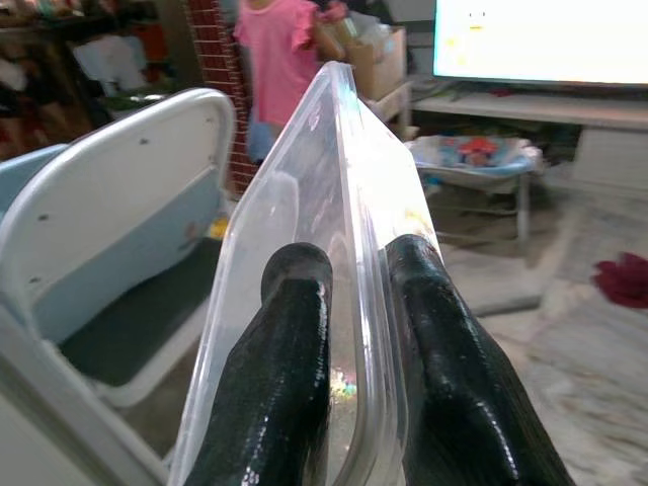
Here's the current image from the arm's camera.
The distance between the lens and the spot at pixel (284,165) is 0.210 metres.
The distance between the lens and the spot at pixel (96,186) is 0.483 metres.
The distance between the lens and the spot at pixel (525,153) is 1.188 metres.
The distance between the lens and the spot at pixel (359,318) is 0.084 metres.
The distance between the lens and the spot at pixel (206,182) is 0.732 metres.
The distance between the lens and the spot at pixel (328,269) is 0.085 metres.
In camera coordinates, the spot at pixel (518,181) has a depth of 1.167 metres.
